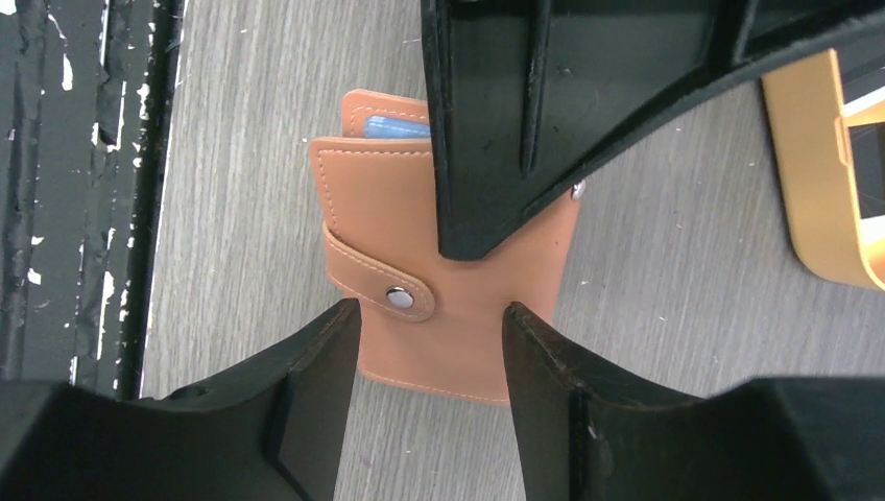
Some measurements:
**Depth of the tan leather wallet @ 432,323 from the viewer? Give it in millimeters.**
159

